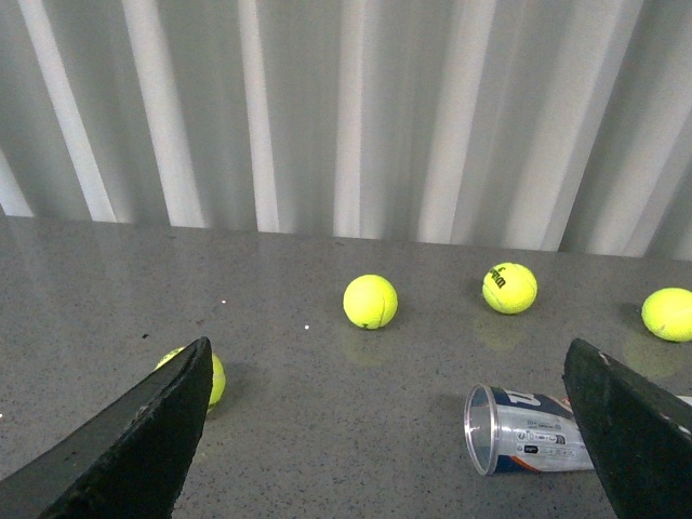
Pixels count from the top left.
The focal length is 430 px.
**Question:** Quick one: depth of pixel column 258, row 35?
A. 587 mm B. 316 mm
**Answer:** A

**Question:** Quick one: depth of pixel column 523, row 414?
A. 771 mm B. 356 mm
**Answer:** B

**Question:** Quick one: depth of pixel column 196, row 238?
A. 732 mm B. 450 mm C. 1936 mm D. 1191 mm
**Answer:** A

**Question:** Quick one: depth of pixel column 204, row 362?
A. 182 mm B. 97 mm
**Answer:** B

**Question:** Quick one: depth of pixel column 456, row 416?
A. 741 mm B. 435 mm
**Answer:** B

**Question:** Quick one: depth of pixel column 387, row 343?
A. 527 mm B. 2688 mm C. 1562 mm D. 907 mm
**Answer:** A

